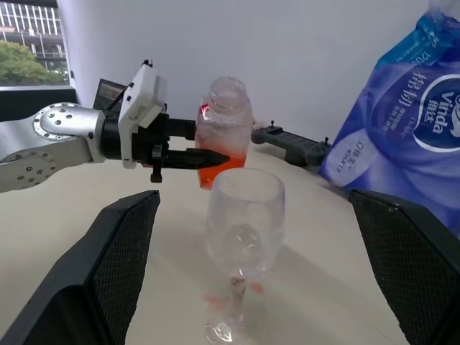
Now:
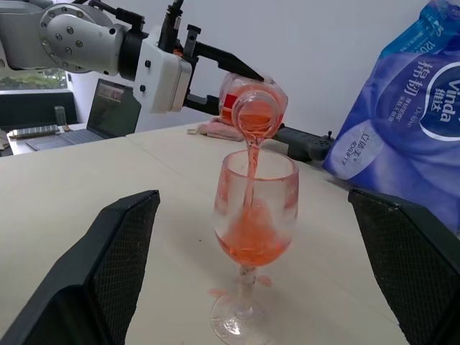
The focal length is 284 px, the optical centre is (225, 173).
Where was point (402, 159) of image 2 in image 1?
[395, 168]
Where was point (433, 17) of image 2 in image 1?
[428, 28]
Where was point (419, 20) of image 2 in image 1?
[415, 30]
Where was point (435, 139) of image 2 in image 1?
[428, 149]
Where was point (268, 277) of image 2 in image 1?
[260, 285]
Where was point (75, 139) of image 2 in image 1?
hidden
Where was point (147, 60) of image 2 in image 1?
moved
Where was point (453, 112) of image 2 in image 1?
[446, 124]
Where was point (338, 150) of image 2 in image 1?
[334, 157]
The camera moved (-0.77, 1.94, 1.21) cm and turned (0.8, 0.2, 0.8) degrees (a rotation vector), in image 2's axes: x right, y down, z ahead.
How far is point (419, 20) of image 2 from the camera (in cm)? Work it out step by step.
In image 1: (415, 30)
Lens distortion: small
With the camera's turn undone = (415, 30) rotated by (-0.8, -0.2, -0.8) degrees = (410, 33)
Shift in y = 33 - 20 = 13 px
Pixels from centre = 33 - 173 = -140 px
Depth = (focal length * move down - pixels from centre * move ahead) / shift = (284 * 1.94 - (-140) * 1.21) / 13 = (550.96 - (-169.4)) / 13 = 720.36 / 13 = 55.4 cm
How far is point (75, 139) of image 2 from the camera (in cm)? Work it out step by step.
In image 1: hidden, so can't triangulate
Depth by eye: about 105.2 cm
